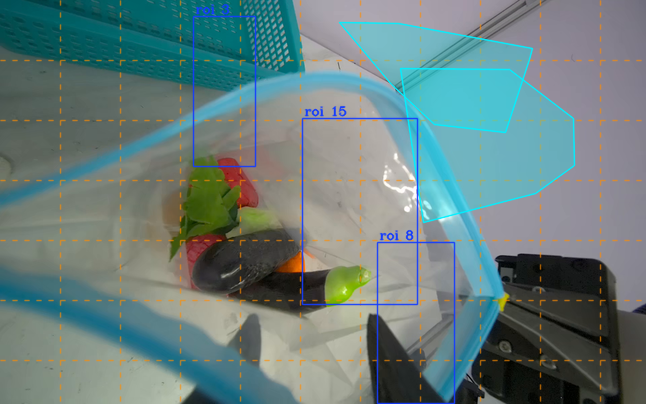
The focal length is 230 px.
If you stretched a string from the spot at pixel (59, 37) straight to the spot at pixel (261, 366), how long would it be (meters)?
0.407m
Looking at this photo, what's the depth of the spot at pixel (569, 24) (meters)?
0.513m
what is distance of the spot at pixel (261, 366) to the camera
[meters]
0.311m
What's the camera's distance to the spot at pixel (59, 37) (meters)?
0.214m
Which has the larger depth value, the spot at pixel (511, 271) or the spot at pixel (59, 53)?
the spot at pixel (59, 53)
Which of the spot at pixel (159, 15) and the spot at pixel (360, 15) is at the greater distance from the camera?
the spot at pixel (360, 15)
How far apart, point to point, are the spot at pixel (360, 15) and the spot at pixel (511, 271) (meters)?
0.576m
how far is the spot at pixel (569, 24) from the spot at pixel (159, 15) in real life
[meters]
0.831m
